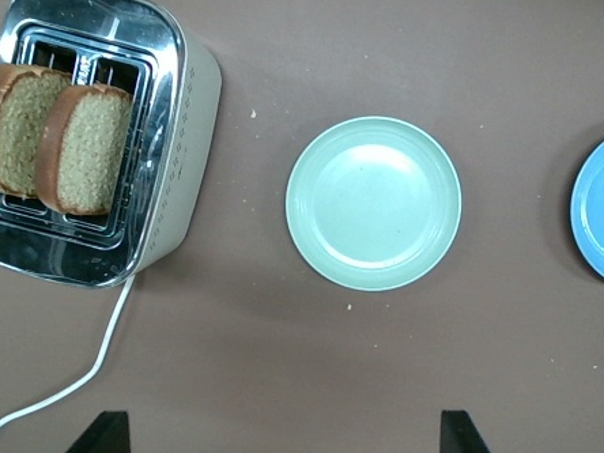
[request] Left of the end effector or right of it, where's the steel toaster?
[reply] Left
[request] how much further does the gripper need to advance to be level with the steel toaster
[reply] Approx. 27cm
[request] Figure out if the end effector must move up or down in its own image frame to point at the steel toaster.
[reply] Up
